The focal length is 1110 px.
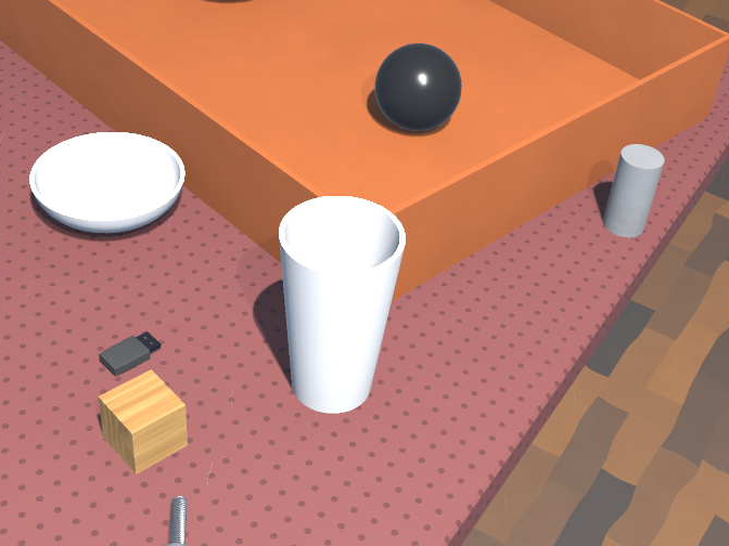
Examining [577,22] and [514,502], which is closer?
[577,22]

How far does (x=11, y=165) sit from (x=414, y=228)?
0.308m

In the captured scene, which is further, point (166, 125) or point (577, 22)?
point (577, 22)

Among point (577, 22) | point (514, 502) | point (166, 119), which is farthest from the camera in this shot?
point (514, 502)

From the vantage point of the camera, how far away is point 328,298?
57.1cm

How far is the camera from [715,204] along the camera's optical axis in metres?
1.898

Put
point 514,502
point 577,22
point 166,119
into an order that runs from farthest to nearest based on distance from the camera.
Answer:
1. point 514,502
2. point 577,22
3. point 166,119

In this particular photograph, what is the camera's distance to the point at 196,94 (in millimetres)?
881

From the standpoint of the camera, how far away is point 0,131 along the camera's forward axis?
0.828 m

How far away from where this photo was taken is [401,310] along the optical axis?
0.711 meters

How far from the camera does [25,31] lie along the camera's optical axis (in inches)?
34.80

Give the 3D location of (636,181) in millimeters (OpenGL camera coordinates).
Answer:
(186, 63, -754)

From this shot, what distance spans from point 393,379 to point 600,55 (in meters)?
0.443

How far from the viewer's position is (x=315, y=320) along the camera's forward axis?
586 mm

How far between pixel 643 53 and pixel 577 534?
2.153 ft

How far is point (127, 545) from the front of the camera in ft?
1.848

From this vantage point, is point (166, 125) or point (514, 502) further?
point (514, 502)

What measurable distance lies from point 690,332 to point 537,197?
0.948 m

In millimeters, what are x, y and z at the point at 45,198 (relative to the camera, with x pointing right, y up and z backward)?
(-213, 50, -746)

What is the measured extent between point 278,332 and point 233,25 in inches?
15.08

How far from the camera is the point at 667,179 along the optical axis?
844 millimetres

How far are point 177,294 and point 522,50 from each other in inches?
16.77

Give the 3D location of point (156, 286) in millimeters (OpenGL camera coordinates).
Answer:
(-133, -9, -711)
